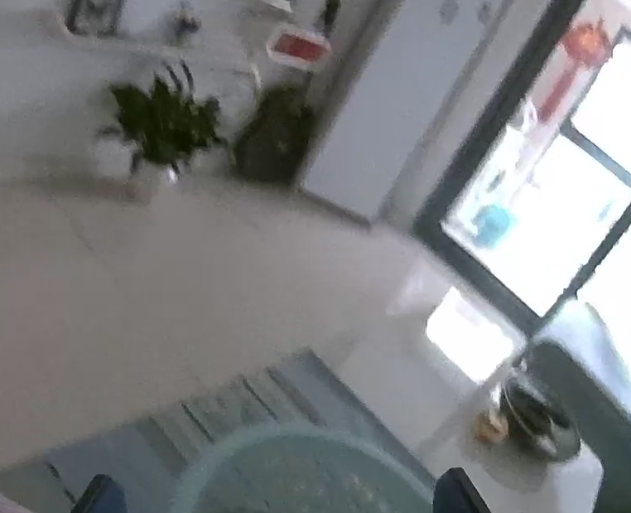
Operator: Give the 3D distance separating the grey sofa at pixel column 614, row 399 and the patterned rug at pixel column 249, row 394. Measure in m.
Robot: 1.3 meters.
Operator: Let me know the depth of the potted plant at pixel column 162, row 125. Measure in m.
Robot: 1.7 meters.
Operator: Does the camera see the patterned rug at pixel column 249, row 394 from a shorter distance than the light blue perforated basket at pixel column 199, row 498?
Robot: No.
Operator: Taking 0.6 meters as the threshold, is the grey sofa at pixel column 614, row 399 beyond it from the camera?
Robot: Yes.
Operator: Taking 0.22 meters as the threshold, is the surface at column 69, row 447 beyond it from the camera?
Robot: Yes.
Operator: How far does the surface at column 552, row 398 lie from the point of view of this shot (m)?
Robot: 1.2 meters.
